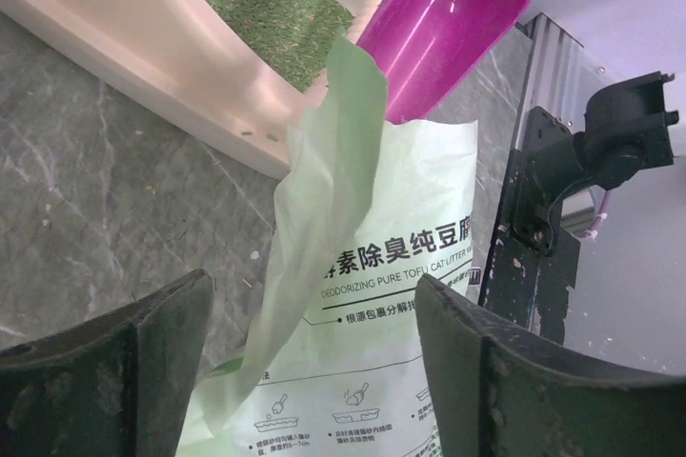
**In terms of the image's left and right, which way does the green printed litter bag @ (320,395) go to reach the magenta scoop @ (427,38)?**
right

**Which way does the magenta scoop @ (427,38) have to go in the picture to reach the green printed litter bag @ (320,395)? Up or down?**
down

